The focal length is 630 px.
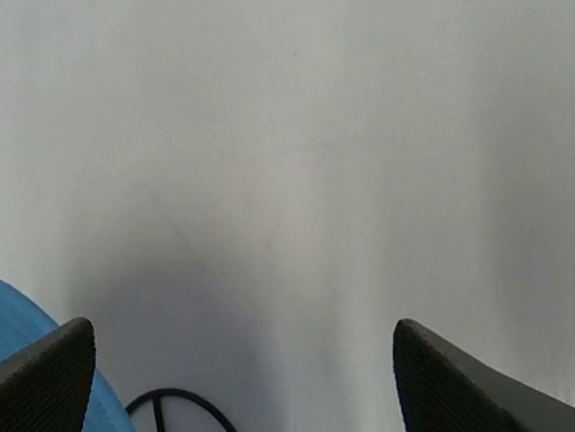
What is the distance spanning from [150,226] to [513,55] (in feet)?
0.853

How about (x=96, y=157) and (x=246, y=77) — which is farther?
(x=96, y=157)

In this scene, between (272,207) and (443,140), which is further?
(272,207)

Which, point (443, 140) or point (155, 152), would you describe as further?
point (155, 152)

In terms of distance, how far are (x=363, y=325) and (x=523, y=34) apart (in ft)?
0.554

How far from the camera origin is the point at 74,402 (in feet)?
0.419

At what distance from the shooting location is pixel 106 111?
49.1 centimetres

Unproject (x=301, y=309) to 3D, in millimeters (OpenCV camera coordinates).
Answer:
(8, 55, 368)

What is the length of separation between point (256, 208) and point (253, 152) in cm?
3.7

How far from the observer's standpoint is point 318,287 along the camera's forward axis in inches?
14.33

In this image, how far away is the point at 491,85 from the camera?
0.326 metres

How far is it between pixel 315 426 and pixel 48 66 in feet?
1.277

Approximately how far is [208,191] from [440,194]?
16.0 cm

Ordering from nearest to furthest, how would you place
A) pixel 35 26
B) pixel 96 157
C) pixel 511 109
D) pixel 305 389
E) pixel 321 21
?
pixel 511 109 < pixel 305 389 < pixel 321 21 < pixel 96 157 < pixel 35 26

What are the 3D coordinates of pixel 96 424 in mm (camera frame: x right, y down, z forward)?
(-74, 81, 235)

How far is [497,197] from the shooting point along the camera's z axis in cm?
31.6

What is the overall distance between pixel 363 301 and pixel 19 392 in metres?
0.264

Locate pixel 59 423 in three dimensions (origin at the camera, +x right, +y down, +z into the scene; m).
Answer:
(-0.045, 0.041, 0.119)

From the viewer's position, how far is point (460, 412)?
0.103 metres

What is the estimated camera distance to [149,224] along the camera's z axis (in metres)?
0.448

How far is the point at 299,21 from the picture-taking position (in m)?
0.398

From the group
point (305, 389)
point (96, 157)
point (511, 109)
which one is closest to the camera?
point (511, 109)

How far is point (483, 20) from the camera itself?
0.333 m
